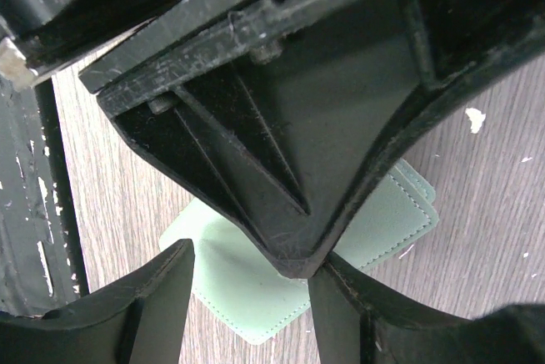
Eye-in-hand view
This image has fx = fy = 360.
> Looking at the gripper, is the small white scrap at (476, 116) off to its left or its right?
right
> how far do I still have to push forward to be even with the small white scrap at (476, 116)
3.7 cm
